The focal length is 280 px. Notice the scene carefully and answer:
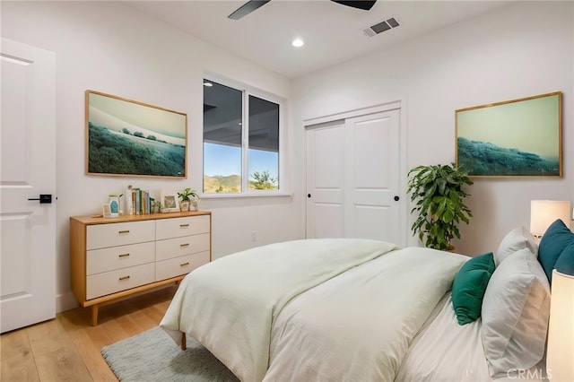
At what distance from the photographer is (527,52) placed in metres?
2.62

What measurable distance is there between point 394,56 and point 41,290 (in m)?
4.25

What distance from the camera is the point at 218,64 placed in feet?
11.6

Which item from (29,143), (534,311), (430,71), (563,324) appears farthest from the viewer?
(430,71)

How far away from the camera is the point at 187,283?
1.63 metres

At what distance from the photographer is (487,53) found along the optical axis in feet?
9.27

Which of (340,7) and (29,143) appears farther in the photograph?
(340,7)

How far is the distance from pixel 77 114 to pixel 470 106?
377 cm

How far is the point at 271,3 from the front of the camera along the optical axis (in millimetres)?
2654

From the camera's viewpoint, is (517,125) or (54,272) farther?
(517,125)

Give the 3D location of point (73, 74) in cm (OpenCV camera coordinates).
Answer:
(-183, -100, 241)

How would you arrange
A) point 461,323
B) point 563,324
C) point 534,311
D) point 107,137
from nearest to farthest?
1. point 563,324
2. point 534,311
3. point 461,323
4. point 107,137

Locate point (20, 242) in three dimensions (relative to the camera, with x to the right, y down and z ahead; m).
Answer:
(-1.98, 0.38, 2.08)

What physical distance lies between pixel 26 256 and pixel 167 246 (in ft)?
3.21

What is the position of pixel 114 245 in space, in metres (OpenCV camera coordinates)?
(-1.37, 0.43, 2.22)

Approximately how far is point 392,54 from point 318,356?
3574 millimetres

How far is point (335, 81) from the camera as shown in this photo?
4.00m

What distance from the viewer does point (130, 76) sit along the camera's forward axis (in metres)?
2.76

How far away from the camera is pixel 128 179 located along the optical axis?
274 cm

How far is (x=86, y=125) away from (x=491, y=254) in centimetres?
315

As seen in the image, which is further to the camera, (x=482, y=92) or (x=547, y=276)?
(x=482, y=92)

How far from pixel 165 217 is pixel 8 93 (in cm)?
141

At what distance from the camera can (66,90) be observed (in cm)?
237
